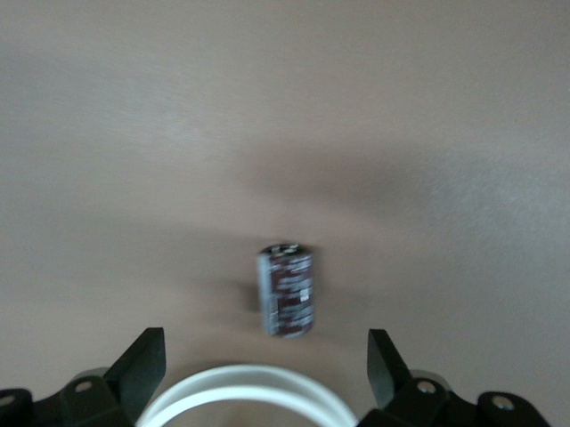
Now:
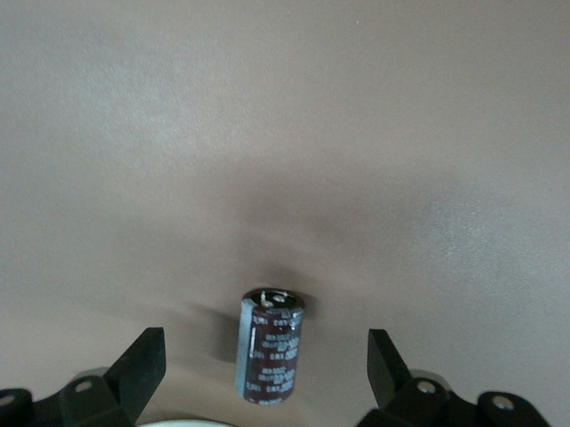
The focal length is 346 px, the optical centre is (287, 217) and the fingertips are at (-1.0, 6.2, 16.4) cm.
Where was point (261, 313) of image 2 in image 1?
[274, 261]
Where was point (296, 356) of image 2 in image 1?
[311, 293]
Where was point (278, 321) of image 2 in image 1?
[290, 266]
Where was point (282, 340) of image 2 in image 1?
[296, 281]
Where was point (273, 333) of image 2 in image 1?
[287, 276]
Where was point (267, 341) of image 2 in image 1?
[282, 283]
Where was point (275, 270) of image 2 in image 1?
[284, 230]
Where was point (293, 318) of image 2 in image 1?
[303, 261]
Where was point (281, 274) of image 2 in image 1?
[290, 232]
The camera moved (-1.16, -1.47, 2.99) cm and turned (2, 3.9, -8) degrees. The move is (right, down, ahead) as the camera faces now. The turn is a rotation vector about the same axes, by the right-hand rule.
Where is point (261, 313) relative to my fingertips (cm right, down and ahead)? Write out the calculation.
In image 1: (274, 261)
Lens distortion: small
Without the rotation = (274, 261) rotated by (-2, -3.9, 8) degrees = (243, 270)
Parallax in y = 270 - 313 = -43 px
Pixels from centre = 270 - 217 = 53 px
Depth = (focal length * move down - pixels from centre * move ahead) / parallax = (346 * (-1.47) - 53 * 2.99) / (-43) = (-508.62 - 158.47) / (-43) = -667.09 / (-43) = 15.5 cm
Right of the camera = (x - centre x) * depth / focal length = (261 - 287) * 15.5 / 346 = -1.2 cm
Down from the camera = (y - centre y) * depth / focal length = (313 - 217) * 15.5 / 346 = 4.3 cm
From the fingertips = (right, down, depth) - fingertips = (-1.2, 4.3, 15.5) - (-1.0, 6.2, 16.4) = (-0.2, -1.9, -0.9) cm
Between the fingers? no
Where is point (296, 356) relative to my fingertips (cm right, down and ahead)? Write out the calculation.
In image 1: (311, 293)
Lens distortion: small
Without the rotation = (311, 293) rotated by (-2, -3.9, 8) degrees = (276, 307)
Parallax in y = 307 - 356 = -49 px
Pixels from centre = 307 - 217 = 90 px
Depth = (focal length * move down - pixels from centre * move ahead) / parallax = (346 * (-1.47) - 90 * 2.99) / (-49) = (-508.62 - 269.1) / (-49) = -777.72 / (-49) = 15.9 cm
Right of the camera = (x - centre x) * depth / focal length = (296 - 287) * 15.9 / 346 = 0.4 cm
Down from the camera = (y - centre y) * depth / focal length = (356 - 217) * 15.9 / 346 = 6.4 cm
From the fingertips = (right, down, depth) - fingertips = (0.4, 6.4, 15.9) - (-1.0, 6.2, 16.4) = (1.4, 0.2, -0.5) cm
Between the fingers? yes
